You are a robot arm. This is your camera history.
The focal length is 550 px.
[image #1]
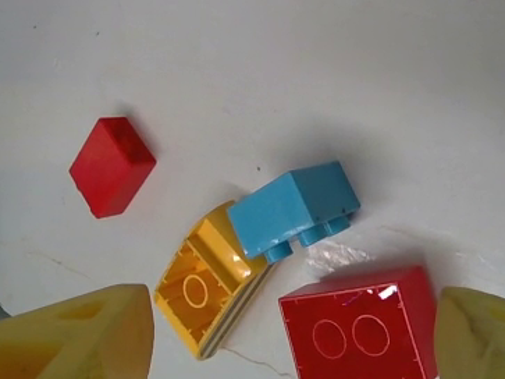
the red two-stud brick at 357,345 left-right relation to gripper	Right.
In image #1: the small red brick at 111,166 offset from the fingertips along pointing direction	14.6 centimeters.
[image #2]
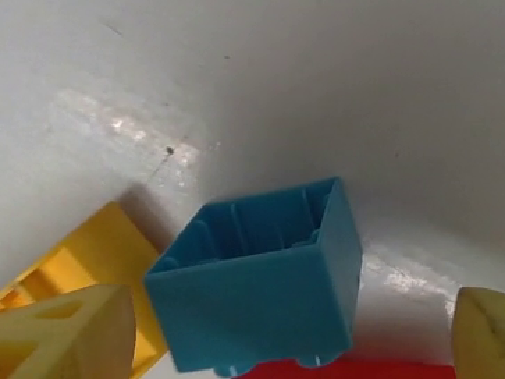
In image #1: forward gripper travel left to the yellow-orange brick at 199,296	9.2 centimeters.
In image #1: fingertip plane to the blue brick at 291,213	7.5 centimeters.
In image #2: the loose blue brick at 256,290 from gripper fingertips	1.0 centimeters.
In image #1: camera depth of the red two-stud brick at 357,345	17.5 centimeters.
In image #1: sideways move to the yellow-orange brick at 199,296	3.7 centimeters left.
